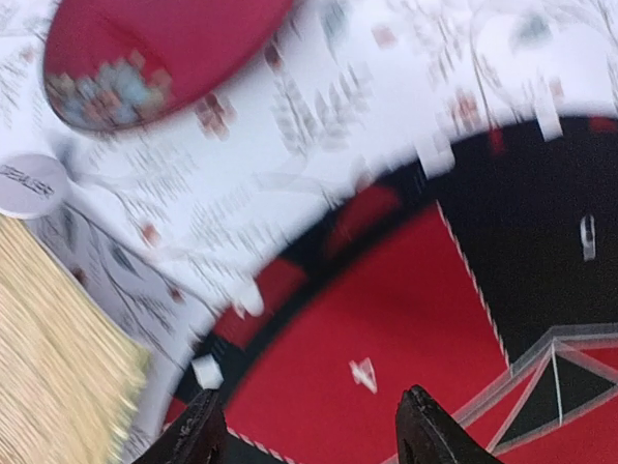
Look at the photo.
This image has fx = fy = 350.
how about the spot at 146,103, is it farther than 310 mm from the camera no
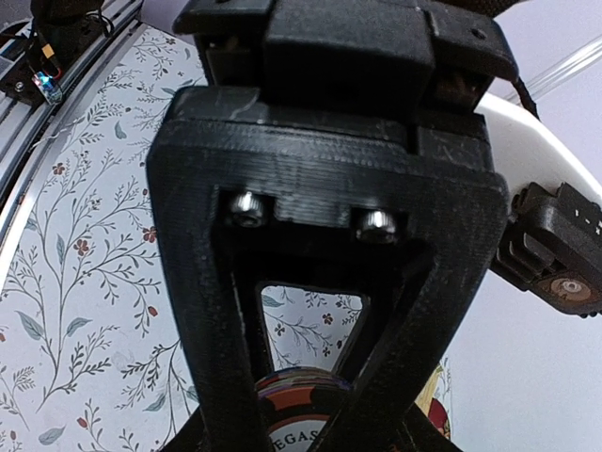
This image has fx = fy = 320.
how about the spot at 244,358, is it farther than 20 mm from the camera yes
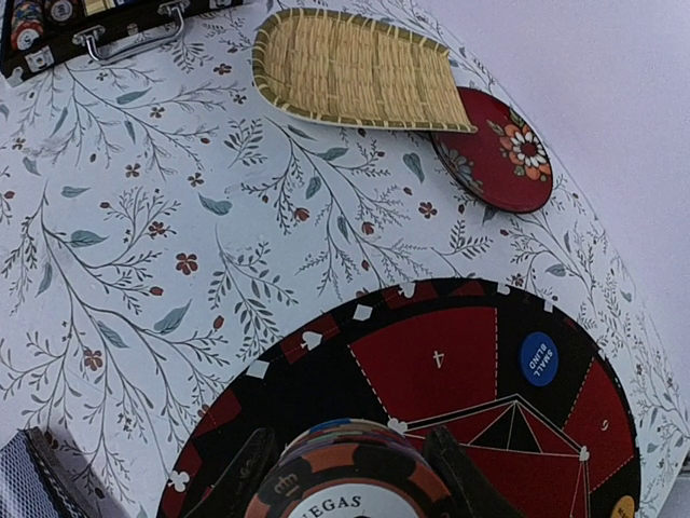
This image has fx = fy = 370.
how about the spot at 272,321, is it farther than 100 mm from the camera yes
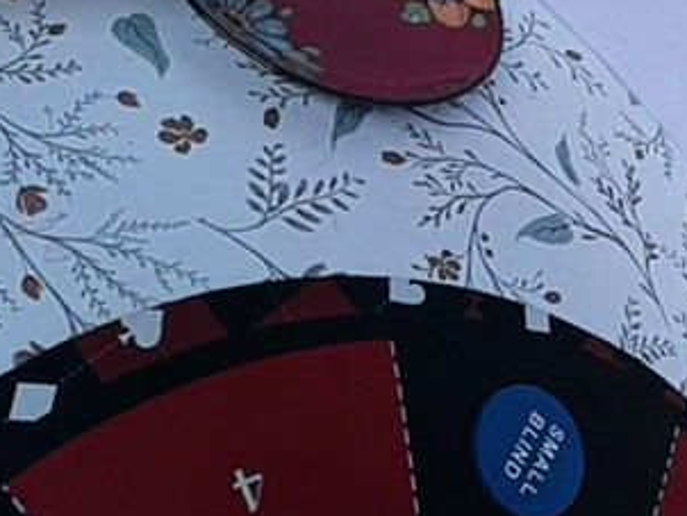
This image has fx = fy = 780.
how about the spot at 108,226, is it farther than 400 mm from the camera no
